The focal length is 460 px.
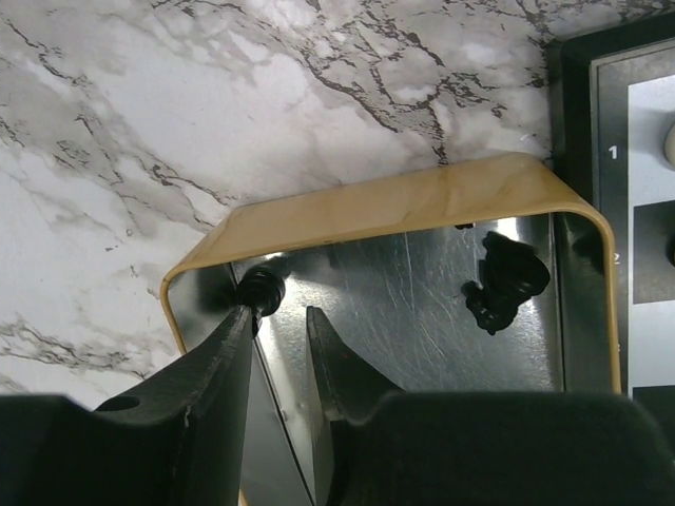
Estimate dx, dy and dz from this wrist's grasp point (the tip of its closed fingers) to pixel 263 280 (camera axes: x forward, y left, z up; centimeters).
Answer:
(2.2, 0.9, 1.0)

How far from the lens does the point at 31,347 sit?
0.702ft

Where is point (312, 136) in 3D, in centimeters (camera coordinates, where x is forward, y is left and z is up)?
(15.3, 0.9, 3.9)

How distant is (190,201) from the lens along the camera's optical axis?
0.169 m

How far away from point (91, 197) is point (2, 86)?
1.98 inches

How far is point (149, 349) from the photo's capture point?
0.202 m

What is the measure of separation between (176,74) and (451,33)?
0.290 ft

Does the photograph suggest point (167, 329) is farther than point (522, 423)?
Yes

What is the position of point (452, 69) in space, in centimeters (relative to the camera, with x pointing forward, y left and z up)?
(13.9, -3.4, 5.5)

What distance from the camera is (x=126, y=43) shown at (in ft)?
0.487

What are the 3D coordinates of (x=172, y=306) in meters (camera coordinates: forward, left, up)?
(0.128, 0.047, -0.015)

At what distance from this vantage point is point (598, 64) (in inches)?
4.68

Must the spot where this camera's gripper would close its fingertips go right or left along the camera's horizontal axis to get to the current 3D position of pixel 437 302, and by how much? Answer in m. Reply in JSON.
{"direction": "right", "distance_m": 0.055}

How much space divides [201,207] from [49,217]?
0.231ft

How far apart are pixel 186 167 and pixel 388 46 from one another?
0.265 feet

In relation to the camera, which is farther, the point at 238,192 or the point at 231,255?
the point at 238,192

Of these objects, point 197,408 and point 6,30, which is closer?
point 197,408

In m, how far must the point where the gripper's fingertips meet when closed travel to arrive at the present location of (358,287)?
0.036

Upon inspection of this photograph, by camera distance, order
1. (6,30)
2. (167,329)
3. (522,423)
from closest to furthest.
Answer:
(522,423) → (6,30) → (167,329)

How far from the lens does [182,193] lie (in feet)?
0.551

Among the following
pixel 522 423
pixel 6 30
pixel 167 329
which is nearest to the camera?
pixel 522 423

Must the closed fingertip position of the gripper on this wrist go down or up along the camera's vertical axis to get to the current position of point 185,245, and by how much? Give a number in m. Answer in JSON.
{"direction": "up", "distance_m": 0.024}

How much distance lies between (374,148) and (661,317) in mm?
101

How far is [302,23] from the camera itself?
0.457 ft

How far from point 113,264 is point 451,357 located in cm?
14.3

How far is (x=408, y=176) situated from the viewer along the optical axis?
15.0 cm

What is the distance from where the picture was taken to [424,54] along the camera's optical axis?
138 mm
